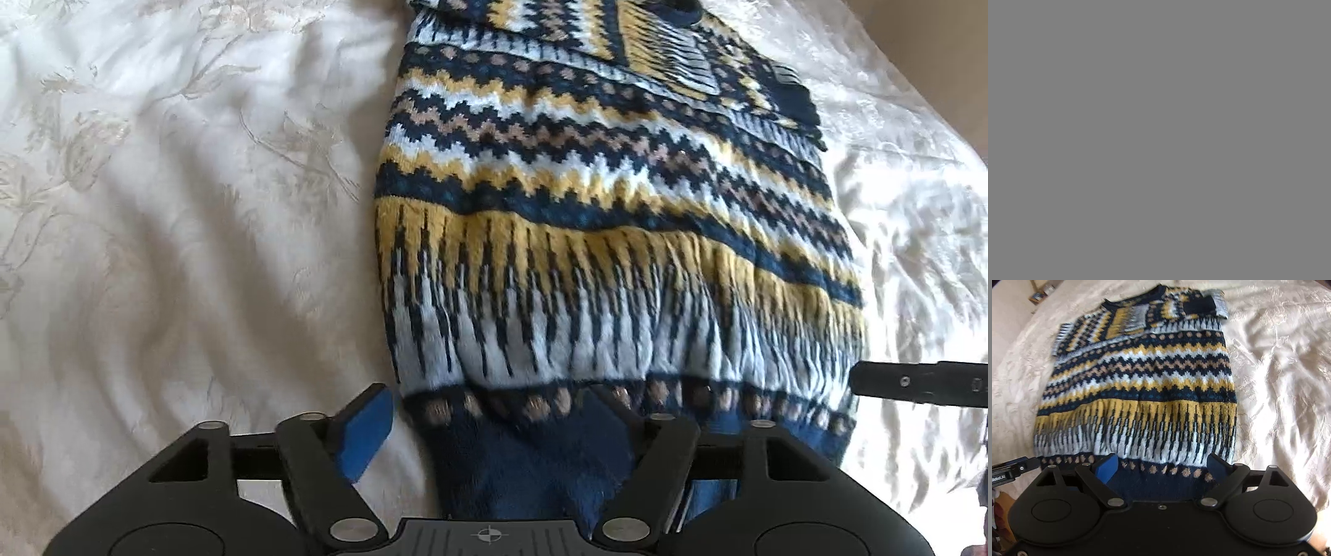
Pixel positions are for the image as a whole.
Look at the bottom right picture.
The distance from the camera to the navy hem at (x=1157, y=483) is 22.0 centimeters.
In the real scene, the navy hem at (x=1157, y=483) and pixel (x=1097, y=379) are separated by 21.5 centimeters, point to point.
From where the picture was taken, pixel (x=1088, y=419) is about 25.3 centimeters away.
